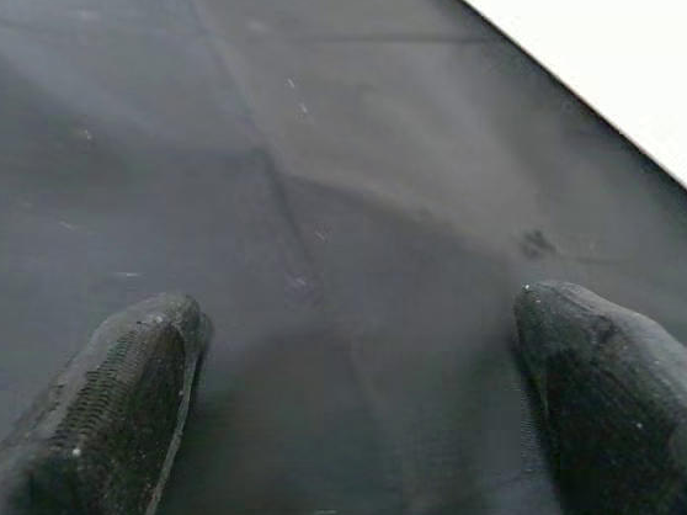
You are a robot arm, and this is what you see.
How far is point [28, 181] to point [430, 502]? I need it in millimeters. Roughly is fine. 123
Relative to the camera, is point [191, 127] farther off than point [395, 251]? yes
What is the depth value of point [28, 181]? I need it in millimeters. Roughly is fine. 128
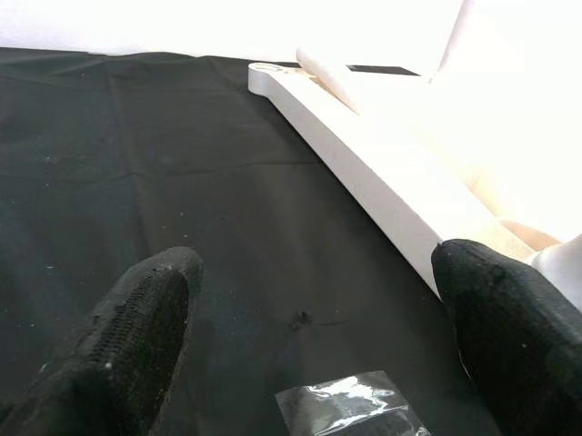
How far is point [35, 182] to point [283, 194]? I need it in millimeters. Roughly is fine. 167
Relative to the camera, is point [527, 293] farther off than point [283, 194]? no
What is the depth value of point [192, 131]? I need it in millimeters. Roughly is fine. 337
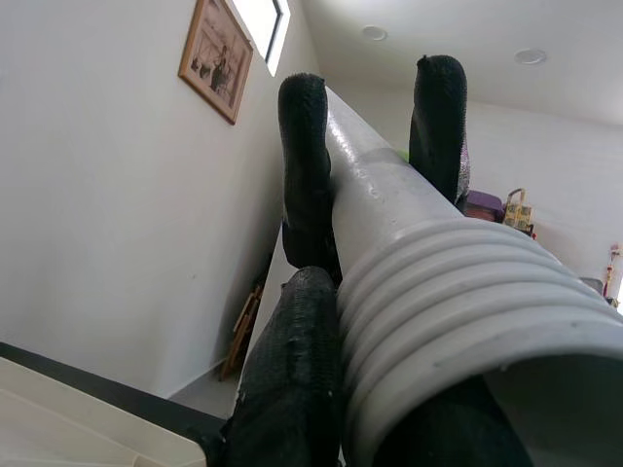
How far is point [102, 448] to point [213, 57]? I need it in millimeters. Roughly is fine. 1121
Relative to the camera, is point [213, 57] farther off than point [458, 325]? yes
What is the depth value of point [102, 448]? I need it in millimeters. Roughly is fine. 349
